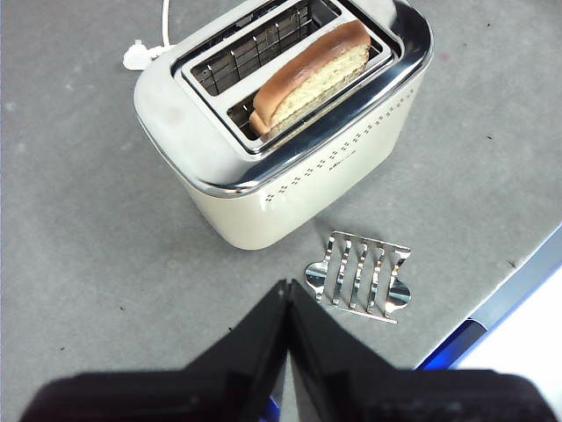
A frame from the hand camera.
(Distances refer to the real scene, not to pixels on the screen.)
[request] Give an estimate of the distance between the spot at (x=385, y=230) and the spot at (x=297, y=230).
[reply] Estimated: 105 millimetres.
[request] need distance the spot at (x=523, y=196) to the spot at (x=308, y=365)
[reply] The distance is about 485 millimetres.
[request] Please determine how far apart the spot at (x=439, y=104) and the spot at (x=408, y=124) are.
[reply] The distance is about 52 millimetres.
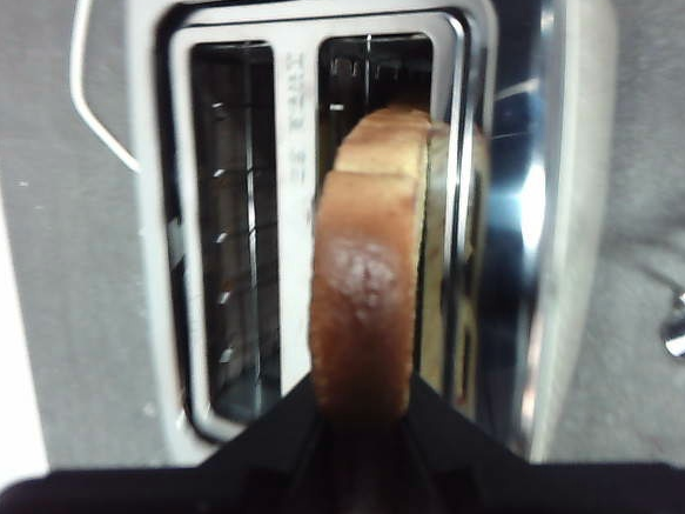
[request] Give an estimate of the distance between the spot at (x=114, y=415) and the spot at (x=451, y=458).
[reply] Estimated: 611 millimetres.
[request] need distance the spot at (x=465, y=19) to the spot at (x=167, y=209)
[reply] The distance is about 128 millimetres.
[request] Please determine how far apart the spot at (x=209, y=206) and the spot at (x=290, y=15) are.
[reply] The distance is about 78 millimetres.
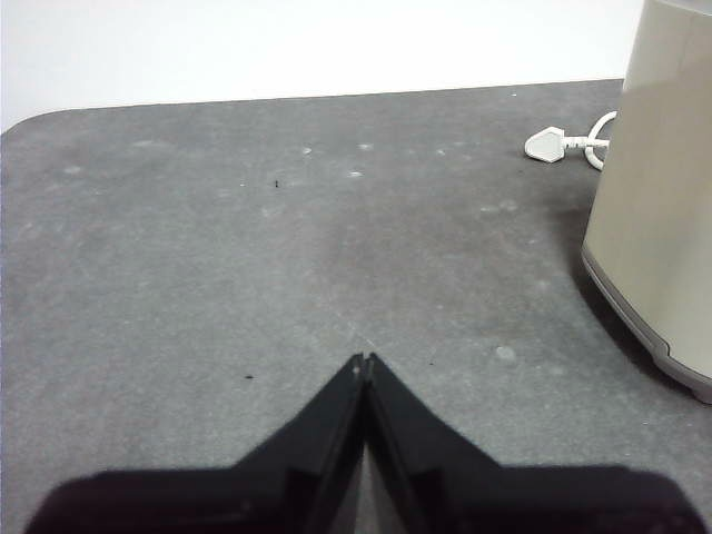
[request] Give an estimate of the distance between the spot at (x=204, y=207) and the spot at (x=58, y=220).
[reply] Estimated: 122 millimetres.
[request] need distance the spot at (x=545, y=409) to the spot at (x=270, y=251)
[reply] The distance is about 224 millimetres.
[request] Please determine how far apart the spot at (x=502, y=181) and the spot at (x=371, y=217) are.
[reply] The distance is about 138 millimetres.
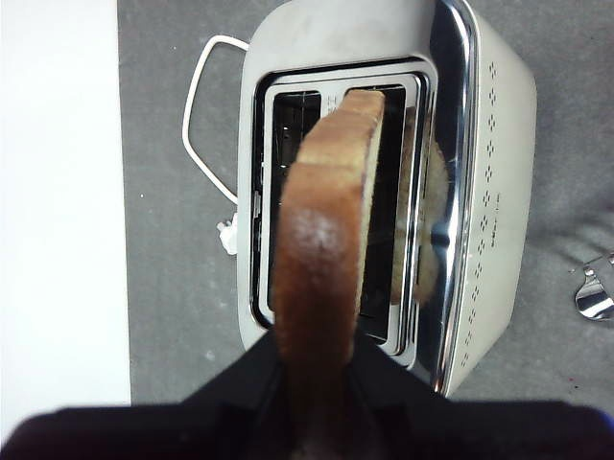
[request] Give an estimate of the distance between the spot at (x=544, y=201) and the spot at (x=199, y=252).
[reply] Estimated: 450 millimetres.
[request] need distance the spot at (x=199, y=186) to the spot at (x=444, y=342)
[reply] The distance is about 469 millimetres.
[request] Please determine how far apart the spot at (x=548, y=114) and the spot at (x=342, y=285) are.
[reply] The distance is about 334 millimetres.
